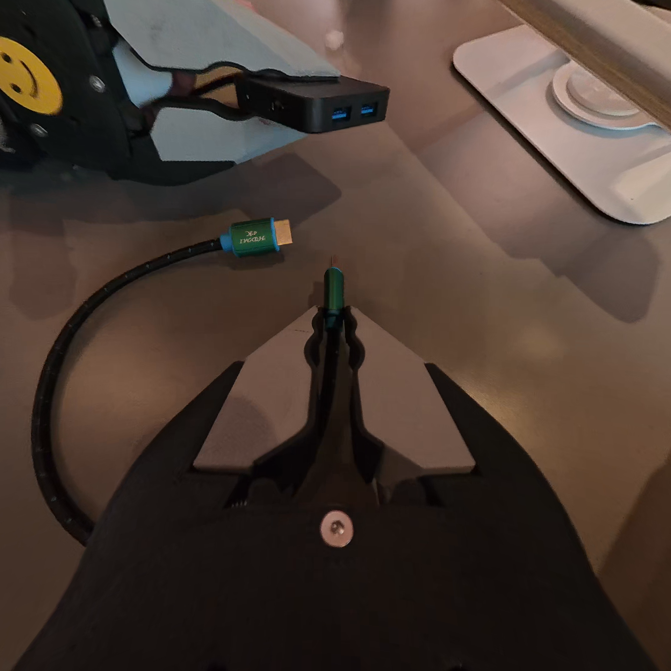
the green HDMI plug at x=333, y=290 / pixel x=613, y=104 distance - 10.9 inches.
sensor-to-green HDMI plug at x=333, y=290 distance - 5.7 inches.
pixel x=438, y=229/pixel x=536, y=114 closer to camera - Pixel x=438, y=229.
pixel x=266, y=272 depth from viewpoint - 7.3 inches.
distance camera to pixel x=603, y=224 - 7.7 inches.
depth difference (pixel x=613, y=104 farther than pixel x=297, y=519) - 6.6 inches.
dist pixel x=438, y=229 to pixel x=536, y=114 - 5.6 inches.
